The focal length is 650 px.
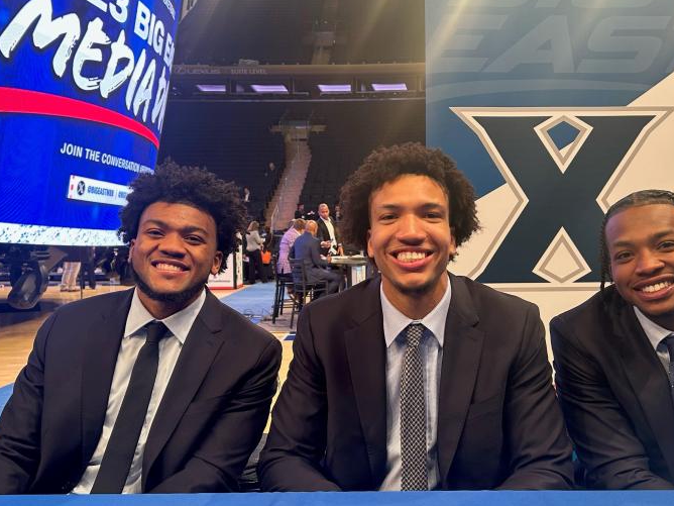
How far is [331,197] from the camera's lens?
19100 mm

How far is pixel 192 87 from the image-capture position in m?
22.3

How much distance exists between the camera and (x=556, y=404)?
1556mm

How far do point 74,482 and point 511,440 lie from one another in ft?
3.58

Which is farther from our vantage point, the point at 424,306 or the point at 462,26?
the point at 462,26

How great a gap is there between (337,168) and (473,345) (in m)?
19.2

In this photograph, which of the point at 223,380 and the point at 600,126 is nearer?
the point at 223,380

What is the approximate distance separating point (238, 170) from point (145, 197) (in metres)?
19.1

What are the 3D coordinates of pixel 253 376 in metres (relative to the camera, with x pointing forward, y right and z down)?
(1.70, -0.21, 0.32)

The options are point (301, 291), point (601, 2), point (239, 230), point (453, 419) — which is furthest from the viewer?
point (301, 291)

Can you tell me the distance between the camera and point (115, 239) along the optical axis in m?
7.99

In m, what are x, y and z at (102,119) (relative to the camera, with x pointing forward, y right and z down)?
(7.14, -2.45, -1.39)

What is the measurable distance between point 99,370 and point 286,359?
14.2 ft

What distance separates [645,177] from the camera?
8.34ft

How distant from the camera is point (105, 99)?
714 cm

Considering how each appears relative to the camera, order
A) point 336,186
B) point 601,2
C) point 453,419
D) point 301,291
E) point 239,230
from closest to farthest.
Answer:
1. point 453,419
2. point 239,230
3. point 601,2
4. point 301,291
5. point 336,186

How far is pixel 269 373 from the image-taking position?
1728mm

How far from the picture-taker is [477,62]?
2611mm

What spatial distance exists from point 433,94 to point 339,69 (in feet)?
61.4

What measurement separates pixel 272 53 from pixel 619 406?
22341mm

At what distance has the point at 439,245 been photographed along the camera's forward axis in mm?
1619

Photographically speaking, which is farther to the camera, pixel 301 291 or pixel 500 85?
pixel 301 291

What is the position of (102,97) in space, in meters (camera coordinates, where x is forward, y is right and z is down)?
(7.08, -2.43, -1.61)
